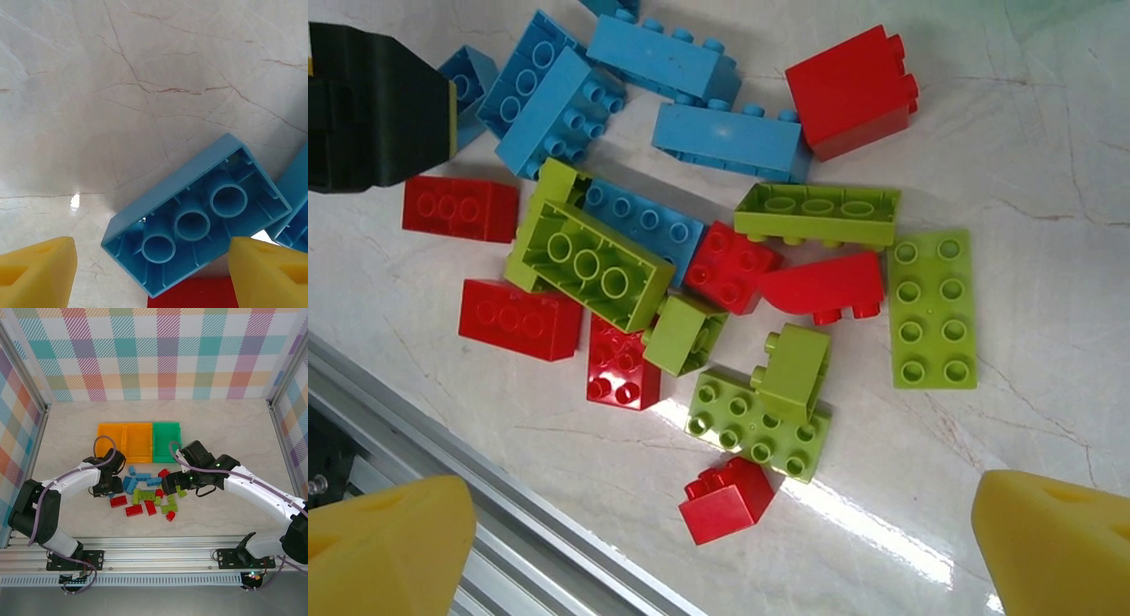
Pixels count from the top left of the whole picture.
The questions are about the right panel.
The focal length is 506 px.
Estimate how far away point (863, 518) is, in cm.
22.5
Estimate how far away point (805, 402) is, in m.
0.190
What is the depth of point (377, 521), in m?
0.072
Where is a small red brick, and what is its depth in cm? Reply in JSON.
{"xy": [729, 498], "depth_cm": 21.4}
